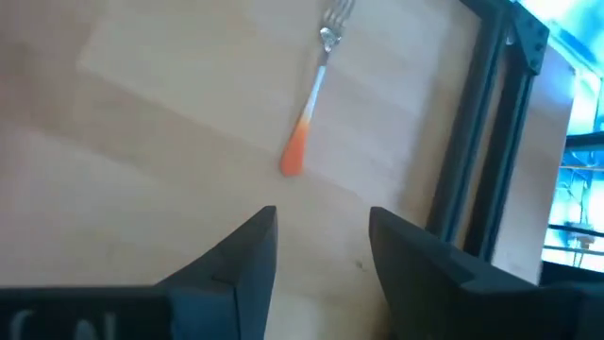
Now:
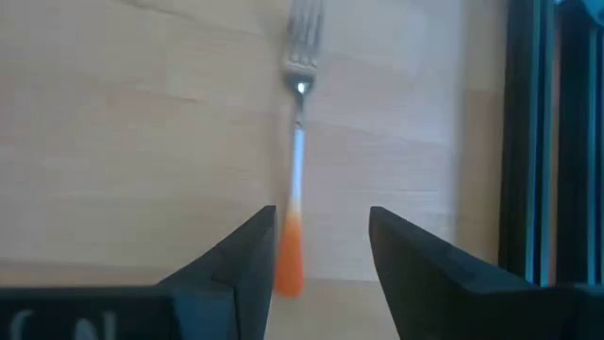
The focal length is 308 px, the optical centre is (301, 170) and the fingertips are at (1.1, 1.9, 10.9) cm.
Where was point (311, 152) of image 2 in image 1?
[326, 87]
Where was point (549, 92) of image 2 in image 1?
[489, 102]
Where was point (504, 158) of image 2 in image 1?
[450, 139]
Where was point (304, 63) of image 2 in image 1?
[337, 23]
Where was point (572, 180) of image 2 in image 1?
[491, 169]
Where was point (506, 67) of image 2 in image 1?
[466, 77]
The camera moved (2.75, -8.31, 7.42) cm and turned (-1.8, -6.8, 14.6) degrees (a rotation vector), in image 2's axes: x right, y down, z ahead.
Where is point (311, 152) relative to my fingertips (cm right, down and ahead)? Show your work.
Same point in image 1: (326, 87)
Lens distortion: small
Without the rotation = (326, 87) rotated by (1.8, 6.8, -14.6) degrees = (340, 67)
Disparity in y = 67 - 152 = -85 px
Pixels from centre = 67 - 170 = -103 px
Depth = (focal length × move down - pixels from centre × move ahead) / disparity = (308 × (-8.31) - (-103) × 7.42) / (-85) = (-2559.48 - (-764.26)) / (-85) = -1795.22 / (-85) = 21.1 cm
Right of the camera = (x - centre x) × depth / focal length = (311 - 301) × 21.1 / 308 = 0.7 cm
Down from the camera = (y - centre y) × depth / focal length = (152 - 170) × 21.1 / 308 = -1.2 cm
Offset = (right, down, depth) - fingertips = (0.7, -1.2, 21.1) - (1.1, 1.9, 10.9) = (-0.4, -3.1, 10.2) cm
Would the fingertips close on that exact spot? no
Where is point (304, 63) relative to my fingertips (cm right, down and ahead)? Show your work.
Same point in image 1: (337, 23)
Lens distortion: small
Without the rotation = (337, 23) rotated by (1.8, 6.8, -14.6) degrees = (334, 0)
Disparity in y = 0 - 63 = -63 px
Pixels from centre = 0 - 170 = -170 px
Depth = (focal length × move down - pixels from centre × move ahead) / disparity = (308 × (-8.31) - (-170) × 7.42) / (-63) = (-2559.48 - (-1261.4)) / (-63) = -1298.08 / (-63) = 20.6 cm
Right of the camera = (x - centre x) × depth / focal length = (304 - 301) × 20.6 / 308 = 0.2 cm
Down from the camera = (y - centre y) × depth / focal length = (63 - 170) × 20.6 / 308 = -7.2 cm
Offset = (right, down, depth) - fingertips = (0.2, -7.2, 20.6) - (1.1, 1.9, 10.9) = (-0.9, -9.1, 9.7) cm
Would the fingertips close on that exact spot? no
